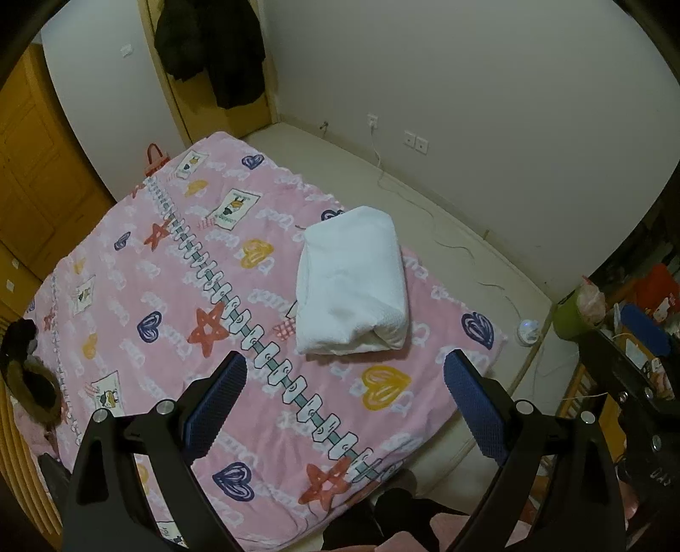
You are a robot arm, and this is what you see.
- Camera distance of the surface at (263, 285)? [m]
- 0.702 m
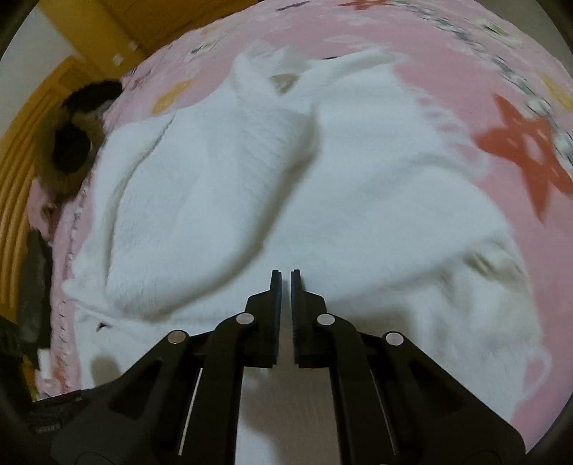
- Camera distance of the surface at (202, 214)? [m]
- 0.174 m
